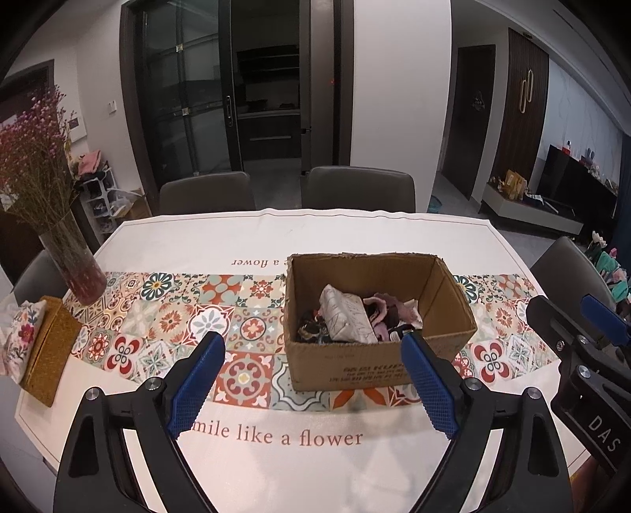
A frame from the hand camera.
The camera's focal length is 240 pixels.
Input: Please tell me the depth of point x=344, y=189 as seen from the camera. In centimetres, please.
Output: 76.9 centimetres
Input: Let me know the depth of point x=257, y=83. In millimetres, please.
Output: 2792 millimetres
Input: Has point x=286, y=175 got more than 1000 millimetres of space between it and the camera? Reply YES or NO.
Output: YES
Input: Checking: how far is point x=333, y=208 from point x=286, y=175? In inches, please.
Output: 91.0 inches
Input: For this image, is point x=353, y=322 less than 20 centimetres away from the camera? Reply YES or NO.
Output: NO
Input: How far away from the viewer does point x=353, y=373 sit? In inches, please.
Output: 11.5 inches
